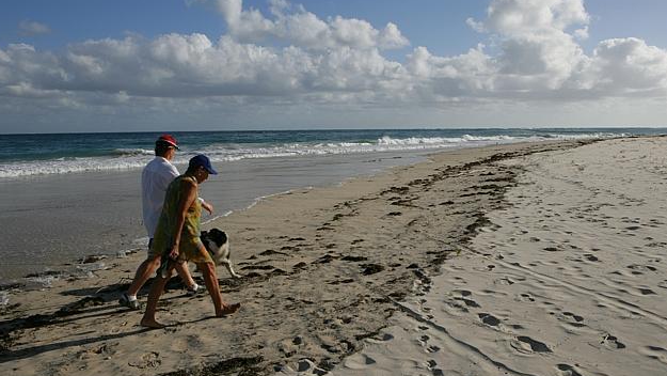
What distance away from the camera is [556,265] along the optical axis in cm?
541

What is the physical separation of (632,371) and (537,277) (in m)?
1.94

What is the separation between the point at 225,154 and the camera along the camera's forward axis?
33.1 meters

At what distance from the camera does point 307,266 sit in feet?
20.2

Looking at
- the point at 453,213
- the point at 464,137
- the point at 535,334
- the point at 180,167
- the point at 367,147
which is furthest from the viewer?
the point at 464,137

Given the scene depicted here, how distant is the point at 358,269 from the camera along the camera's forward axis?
588cm

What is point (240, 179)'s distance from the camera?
16697 millimetres

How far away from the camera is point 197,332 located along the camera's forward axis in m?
4.20

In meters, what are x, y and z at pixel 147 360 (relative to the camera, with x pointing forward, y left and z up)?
(3.70, 1.40, -1.30)

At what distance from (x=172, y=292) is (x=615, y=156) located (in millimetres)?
18152

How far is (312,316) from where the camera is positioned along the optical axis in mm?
4427

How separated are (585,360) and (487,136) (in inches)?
2936

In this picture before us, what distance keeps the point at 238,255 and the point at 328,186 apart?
7.83 m

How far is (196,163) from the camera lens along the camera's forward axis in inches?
164

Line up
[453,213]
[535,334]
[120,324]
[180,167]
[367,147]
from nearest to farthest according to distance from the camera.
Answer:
1. [535,334]
2. [120,324]
3. [453,213]
4. [180,167]
5. [367,147]

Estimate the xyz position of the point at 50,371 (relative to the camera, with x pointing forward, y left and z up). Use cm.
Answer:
(359, 207, -134)

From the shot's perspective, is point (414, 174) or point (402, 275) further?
point (414, 174)

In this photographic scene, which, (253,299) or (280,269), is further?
(280,269)

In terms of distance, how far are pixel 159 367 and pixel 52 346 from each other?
1.15 metres

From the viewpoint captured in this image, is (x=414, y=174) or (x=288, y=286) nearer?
(x=288, y=286)

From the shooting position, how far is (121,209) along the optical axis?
35.2ft

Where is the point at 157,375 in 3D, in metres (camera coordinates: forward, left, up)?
(3.45, 1.24, -1.31)

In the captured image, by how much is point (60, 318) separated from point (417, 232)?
197 inches
